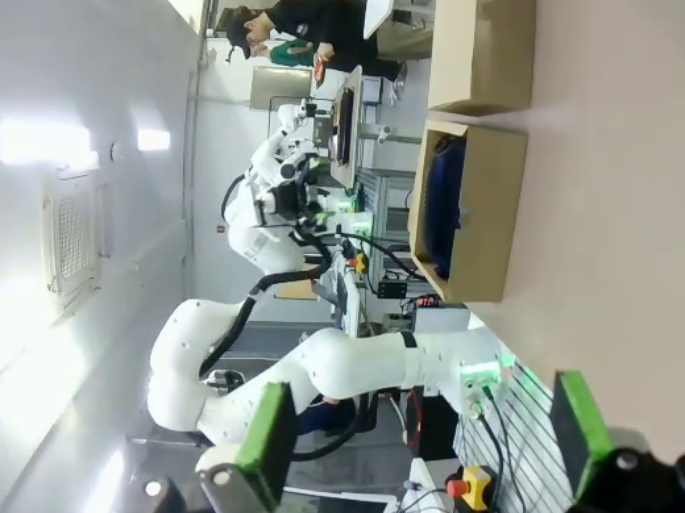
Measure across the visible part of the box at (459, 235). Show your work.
Physical size ≈ 23.5 cm
Edge pixels: (450, 301), (476, 126)
Apparent size = √((476 − 450)² + (301 − 126)²) = 177 px
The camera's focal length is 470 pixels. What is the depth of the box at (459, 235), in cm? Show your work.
Depth = focal length × physical size ÷ apparent size = 470 × 23.5 ÷ 177 = 62.4 cm
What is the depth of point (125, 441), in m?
3.338
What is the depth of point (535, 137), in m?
0.571
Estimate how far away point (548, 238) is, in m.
0.539
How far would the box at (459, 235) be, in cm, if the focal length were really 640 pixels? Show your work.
Depth = focal length × physical size ÷ apparent size = 640 × 23.5 ÷ 177 = 85.0 cm
